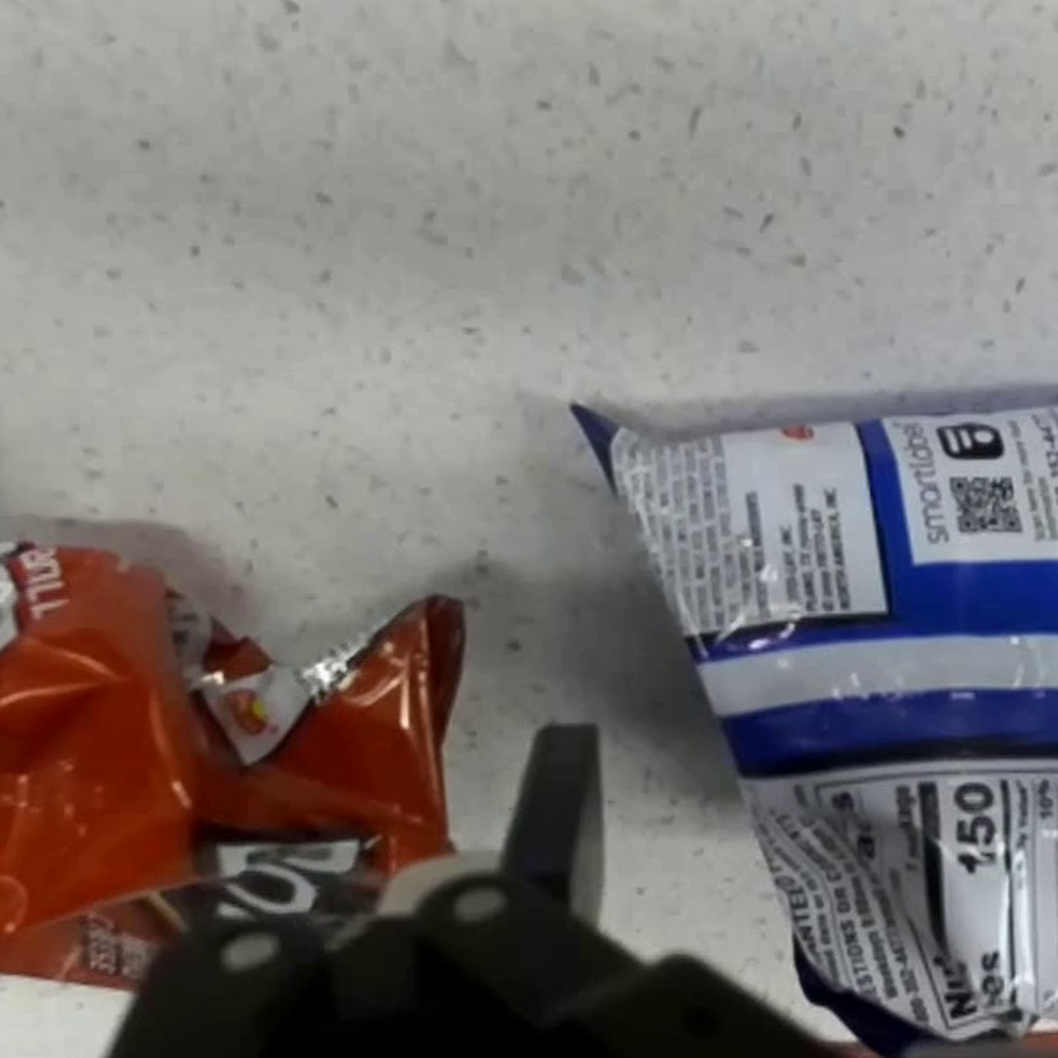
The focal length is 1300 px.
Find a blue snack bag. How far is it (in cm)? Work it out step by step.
Pixel: (1026, 608)
Edges: (1004, 412), (1039, 1021)
Apparent span = √((1039 - 1004)² + (1021 - 412)²) = 610 px
Actual span ≈ 10.6 cm
Distance from the camera = focal length · actual span / apparent span = 1300 · 10.6 / 610 = 22.6 cm
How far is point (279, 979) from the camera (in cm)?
10.5
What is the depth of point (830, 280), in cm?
21.7
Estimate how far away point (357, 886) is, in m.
0.197
